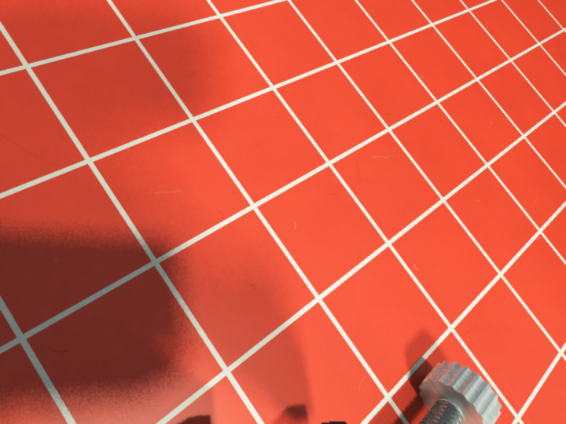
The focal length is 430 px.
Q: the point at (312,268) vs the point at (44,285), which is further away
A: the point at (312,268)
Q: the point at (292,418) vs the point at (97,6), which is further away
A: the point at (97,6)
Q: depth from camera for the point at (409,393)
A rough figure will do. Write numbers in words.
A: fifteen centimetres
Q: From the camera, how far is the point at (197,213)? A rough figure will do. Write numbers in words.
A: fifteen centimetres
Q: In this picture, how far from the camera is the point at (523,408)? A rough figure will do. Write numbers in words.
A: seventeen centimetres
